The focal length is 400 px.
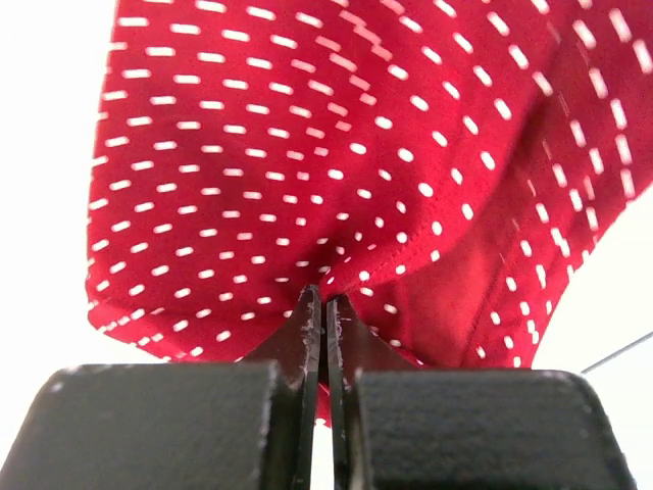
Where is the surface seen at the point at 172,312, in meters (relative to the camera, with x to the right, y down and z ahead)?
(-0.073, 0.033, 0.186)

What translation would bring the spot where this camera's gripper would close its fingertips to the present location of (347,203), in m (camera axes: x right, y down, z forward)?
(0.010, -0.034, 0.017)

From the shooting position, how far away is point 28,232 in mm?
193

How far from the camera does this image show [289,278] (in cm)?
18.1

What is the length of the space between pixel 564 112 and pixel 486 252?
59 mm

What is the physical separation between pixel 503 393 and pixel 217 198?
14.7 cm

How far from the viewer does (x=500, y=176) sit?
0.149 meters

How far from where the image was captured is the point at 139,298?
18.1cm

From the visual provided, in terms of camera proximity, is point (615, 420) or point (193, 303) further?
point (615, 420)

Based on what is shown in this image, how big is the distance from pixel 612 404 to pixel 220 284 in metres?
0.230

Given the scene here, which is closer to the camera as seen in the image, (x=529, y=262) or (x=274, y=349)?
(x=274, y=349)

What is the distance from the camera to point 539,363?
0.216 metres

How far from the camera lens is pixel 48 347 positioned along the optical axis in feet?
0.697

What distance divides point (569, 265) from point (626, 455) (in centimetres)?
16.2

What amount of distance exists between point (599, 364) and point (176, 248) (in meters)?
0.230

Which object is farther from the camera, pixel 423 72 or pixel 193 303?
pixel 193 303

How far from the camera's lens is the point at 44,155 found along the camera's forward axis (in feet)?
0.592

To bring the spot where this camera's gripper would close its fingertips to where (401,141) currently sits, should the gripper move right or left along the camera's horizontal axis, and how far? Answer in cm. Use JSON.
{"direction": "right", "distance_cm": 3.0}

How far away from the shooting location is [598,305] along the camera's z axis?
0.675 ft

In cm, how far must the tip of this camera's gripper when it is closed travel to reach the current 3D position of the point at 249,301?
5.1

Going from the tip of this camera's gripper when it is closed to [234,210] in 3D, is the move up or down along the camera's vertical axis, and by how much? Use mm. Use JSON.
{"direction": "up", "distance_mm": 31}

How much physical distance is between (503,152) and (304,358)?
109 millimetres

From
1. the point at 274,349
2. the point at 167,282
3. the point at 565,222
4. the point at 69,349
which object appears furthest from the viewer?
the point at 69,349

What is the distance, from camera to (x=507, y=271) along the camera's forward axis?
16.6 cm

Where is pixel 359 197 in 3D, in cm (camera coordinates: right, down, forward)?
(1.3, -1.9, 16.4)

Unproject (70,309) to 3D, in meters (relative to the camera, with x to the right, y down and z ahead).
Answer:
(-0.133, 0.035, 0.205)

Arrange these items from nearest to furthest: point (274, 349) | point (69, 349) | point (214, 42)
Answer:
1. point (274, 349)
2. point (214, 42)
3. point (69, 349)
